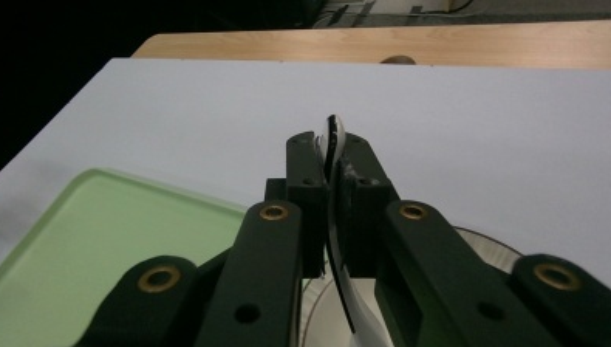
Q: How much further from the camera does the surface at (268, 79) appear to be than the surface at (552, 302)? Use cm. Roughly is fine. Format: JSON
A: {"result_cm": 40}
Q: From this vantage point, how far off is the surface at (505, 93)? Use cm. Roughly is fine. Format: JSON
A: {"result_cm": 32}
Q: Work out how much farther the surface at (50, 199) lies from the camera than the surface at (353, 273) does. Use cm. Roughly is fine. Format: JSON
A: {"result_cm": 37}
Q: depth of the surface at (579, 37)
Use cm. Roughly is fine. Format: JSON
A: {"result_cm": 34}
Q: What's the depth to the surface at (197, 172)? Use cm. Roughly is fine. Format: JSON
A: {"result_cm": 39}
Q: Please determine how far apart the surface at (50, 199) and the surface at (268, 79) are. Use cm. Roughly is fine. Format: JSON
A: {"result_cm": 34}
